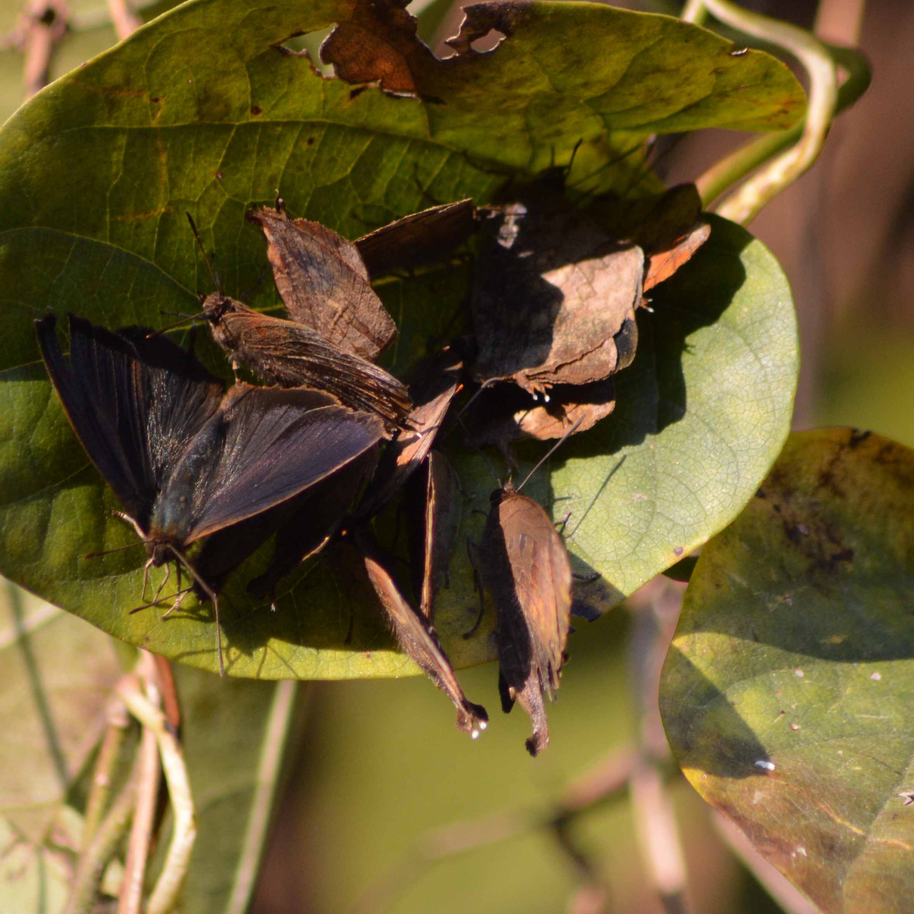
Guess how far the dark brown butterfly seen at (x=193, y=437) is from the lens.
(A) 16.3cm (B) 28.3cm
(A)

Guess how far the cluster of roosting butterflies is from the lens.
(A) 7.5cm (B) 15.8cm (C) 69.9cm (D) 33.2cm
(B)

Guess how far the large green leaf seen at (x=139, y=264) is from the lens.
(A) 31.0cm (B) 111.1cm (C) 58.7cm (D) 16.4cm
(D)

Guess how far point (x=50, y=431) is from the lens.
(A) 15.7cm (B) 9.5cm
(A)

